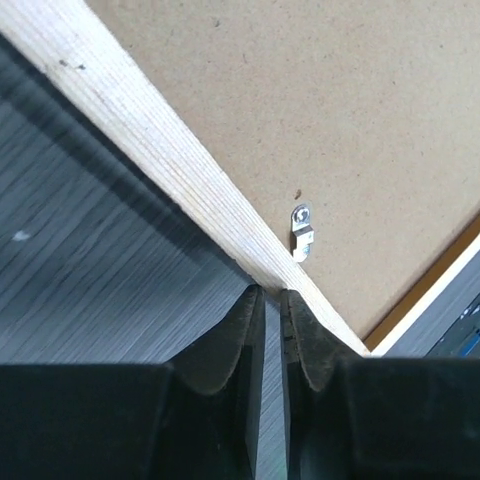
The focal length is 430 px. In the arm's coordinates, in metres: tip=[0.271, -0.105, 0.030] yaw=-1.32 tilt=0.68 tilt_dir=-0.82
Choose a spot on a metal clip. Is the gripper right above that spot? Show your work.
Metal clip: at (300, 220)
Spot straight below the gripper: (257, 282)
Error right in the image ≈ 0.024 m
Error up in the image ≈ 0.014 m
Image right, in the arm's axes = (cos(yaw), sin(yaw)) = (cos(-1.32), sin(-1.32)) = (0.248, -0.969)
Image up, in the arm's axes = (-sin(yaw), cos(yaw)) = (0.969, 0.248)
Move = error right * image right + error up * image up = 0.024 * (0.248, -0.969) + 0.014 * (0.969, 0.248) = (0.020, -0.020) m
Target = tip + move = (0.271, -0.105) + (0.020, -0.020) = (0.291, -0.125) m
Length of the move = sqrt(0.020^2 + (-0.020)^2) = 0.028 m
Lined up (within 0.02 m)? 0.028 >= 0.02, so no
